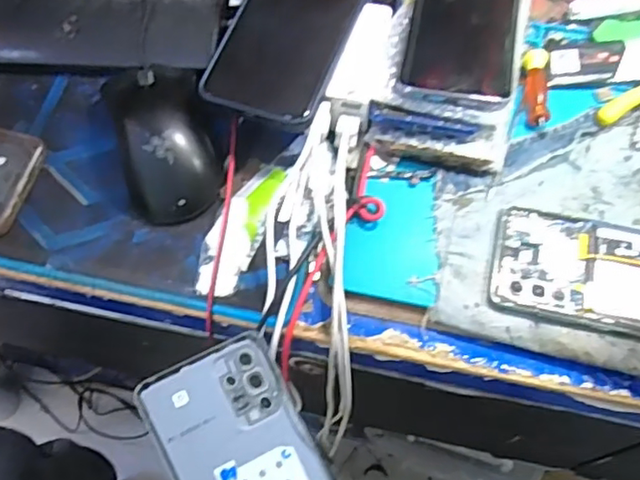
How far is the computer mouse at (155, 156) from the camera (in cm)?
40.7
